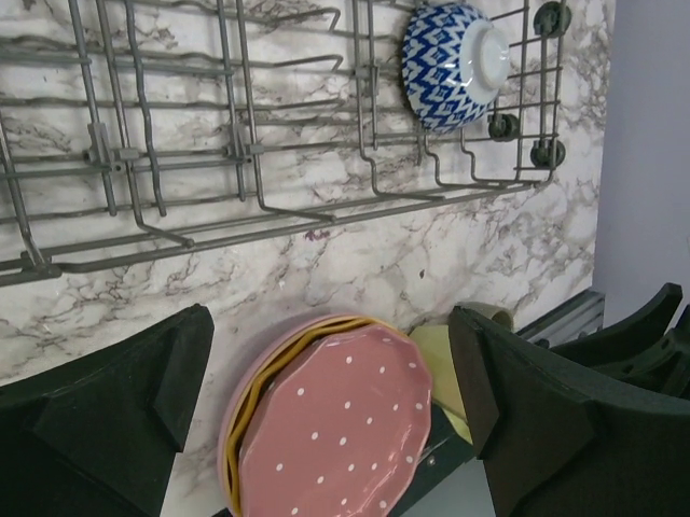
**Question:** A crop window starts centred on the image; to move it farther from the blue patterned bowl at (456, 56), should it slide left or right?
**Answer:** Left.

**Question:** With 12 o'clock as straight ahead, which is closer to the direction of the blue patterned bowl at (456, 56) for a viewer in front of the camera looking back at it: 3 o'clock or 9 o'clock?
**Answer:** 9 o'clock.

